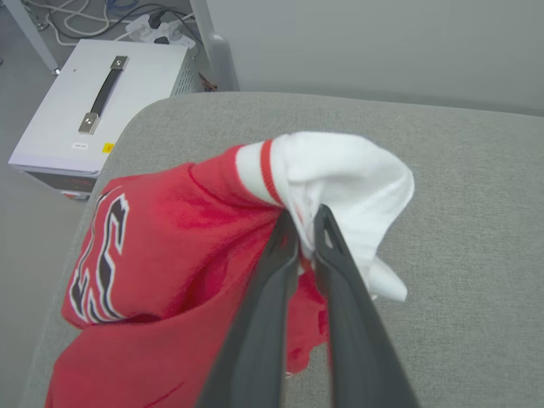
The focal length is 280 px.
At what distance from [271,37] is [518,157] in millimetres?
434

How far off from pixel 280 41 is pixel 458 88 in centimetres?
35.6

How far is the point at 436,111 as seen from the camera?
0.990 ft

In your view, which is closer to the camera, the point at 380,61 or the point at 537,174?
the point at 537,174

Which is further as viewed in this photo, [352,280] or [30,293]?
[30,293]

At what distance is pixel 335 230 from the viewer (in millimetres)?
86

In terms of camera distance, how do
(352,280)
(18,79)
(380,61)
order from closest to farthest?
(352,280)
(380,61)
(18,79)

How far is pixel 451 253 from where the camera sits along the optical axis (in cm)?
22.9

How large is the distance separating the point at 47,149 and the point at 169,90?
25.4 centimetres

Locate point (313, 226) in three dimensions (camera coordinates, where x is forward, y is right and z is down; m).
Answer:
(0.090, 0.014, 0.007)

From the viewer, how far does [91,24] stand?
91.5cm

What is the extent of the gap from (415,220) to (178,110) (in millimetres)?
287

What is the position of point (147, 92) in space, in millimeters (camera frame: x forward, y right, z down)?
(580, -256, -231)

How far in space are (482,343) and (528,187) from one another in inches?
6.38

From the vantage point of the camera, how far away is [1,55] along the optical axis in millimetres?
904

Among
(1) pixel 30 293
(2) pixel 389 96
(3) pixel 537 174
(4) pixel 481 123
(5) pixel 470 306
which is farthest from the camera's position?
(1) pixel 30 293

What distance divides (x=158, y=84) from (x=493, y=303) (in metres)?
0.651

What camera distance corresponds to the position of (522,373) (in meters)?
0.192

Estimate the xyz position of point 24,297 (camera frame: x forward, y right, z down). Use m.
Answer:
(0.626, -0.536, 0.202)

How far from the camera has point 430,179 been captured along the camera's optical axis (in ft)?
0.843

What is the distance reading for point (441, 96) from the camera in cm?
52.3

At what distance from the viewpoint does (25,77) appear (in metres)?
0.861
